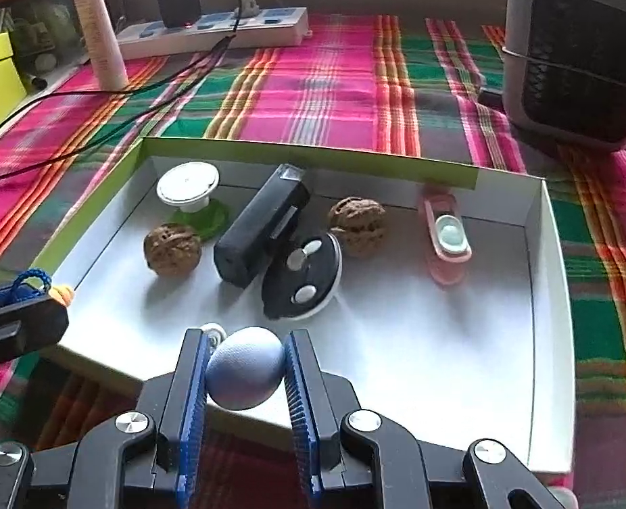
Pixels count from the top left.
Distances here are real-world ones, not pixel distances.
Point <525, 1> and point <31, 182> sit about 15.8in from each other.
In this photo, of point <532, 386> and point <250, 1>, the one closer to the camera is point <532, 386>.
Judging by eye, point <31, 182> is 11.2in from the camera.
In this image, the depth of point <446, 256> is roughly 7.2in.
In camera coordinates, point <525, 1> has a depth of 8.4in.
Relative to the camera, point <76, 432> sits at a depth of 6.0in.
Measured from the camera, point <19, 259> is 8.9in away.
